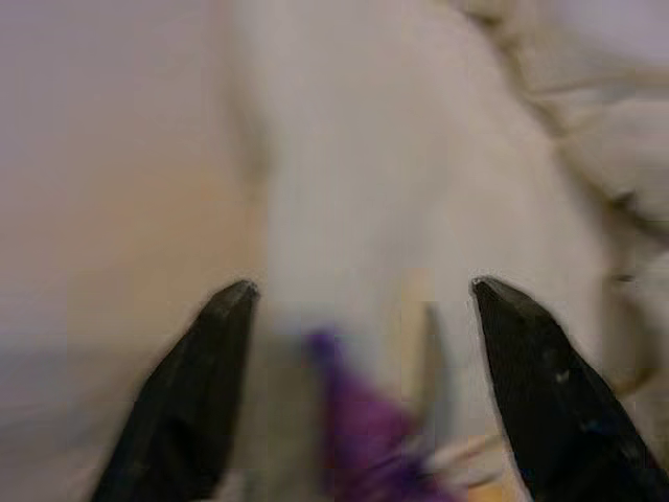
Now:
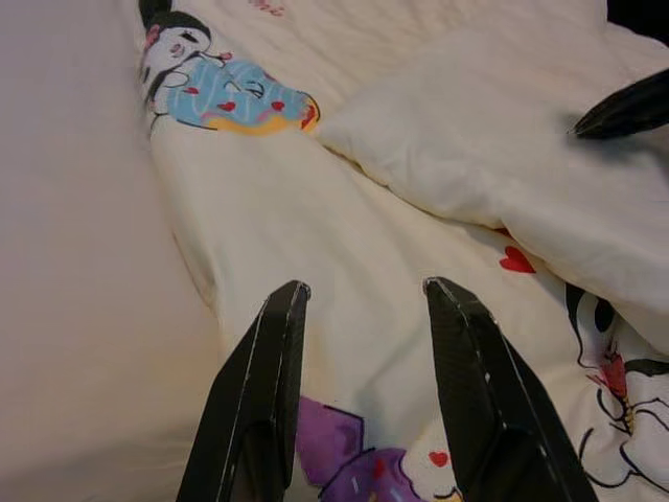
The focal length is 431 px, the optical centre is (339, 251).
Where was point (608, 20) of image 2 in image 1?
out of view
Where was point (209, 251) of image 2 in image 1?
[270, 129]
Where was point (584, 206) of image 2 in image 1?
out of view
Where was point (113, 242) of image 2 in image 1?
[142, 83]
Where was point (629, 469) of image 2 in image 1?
out of view
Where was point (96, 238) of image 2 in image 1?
[121, 73]
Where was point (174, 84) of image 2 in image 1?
out of view
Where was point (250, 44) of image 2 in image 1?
out of view
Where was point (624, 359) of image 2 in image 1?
out of view
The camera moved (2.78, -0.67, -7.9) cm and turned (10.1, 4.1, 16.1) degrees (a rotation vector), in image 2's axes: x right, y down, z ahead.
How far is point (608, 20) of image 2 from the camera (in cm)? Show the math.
In image 1: out of view, so can't triangulate
Depth by eye ≈ 55.6 cm
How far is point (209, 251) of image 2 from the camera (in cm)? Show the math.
In image 1: (270, 129)
Lens distortion: small
With the camera's turn undone = (270, 129) rotated by (-10.1, -4.1, -16.1) degrees = (220, 233)
Disparity in y = 233 − 251 = -18 px
Pixels from centre = 233 − 251 = -18 px
Depth = (focal length × move down − pixels from centre × move ahead) / disparity = (431 × (-0.67) − (-18) × (-7.9)) / (-18) = (-288.77 − 142.2) / (-18) = -430.97 / (-18) = 23.9 cm
